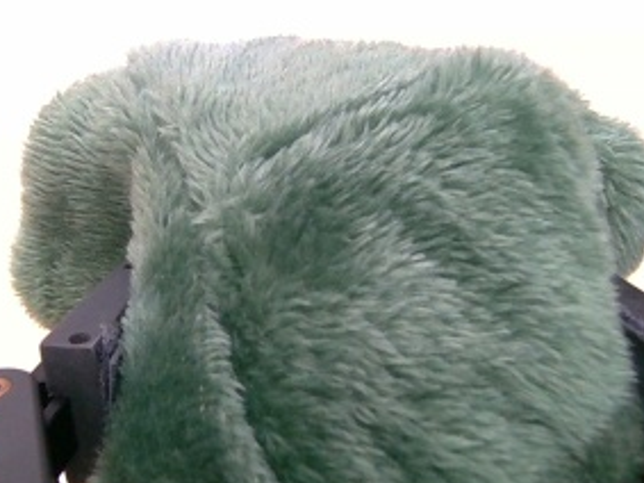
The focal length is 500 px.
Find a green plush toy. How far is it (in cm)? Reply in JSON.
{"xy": [356, 297], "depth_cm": 6.5}
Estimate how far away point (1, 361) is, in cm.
15.1
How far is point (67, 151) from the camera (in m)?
0.085
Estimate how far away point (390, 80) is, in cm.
7.3
